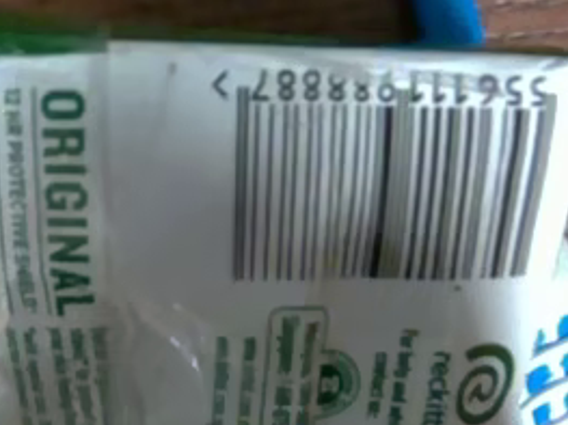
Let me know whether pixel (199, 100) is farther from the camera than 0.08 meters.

no

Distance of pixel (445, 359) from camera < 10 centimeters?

yes

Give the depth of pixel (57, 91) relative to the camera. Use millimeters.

52 millimeters or so.

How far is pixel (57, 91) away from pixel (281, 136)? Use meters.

Straight line: 0.017 meters.

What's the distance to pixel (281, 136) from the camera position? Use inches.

Somewhere near 2.1 inches.

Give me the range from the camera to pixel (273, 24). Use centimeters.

Close to 8.4 centimeters.

